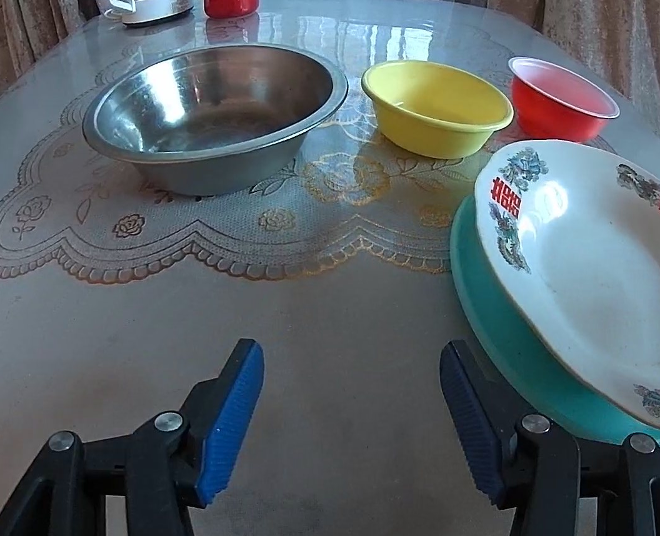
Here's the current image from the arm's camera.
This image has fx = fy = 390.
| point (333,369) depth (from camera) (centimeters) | 16.3 |
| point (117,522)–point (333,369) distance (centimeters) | 11.6 |
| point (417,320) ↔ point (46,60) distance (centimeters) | 67.3 |
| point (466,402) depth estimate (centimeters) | 9.0 |
